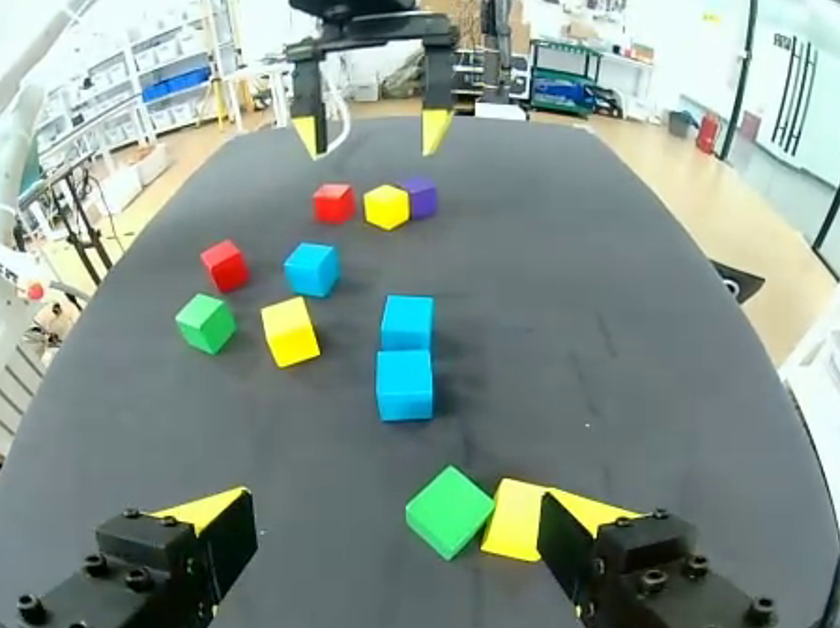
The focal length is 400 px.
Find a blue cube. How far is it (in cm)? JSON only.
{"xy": [405, 371], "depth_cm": 21.7}
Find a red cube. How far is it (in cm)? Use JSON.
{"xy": [221, 258], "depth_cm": 29.6}
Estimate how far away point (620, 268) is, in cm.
32.3
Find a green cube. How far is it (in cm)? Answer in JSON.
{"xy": [446, 514], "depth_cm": 16.5}
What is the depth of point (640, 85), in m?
3.30
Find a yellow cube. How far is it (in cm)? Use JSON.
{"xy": [289, 322], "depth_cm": 24.4}
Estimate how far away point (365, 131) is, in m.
0.56
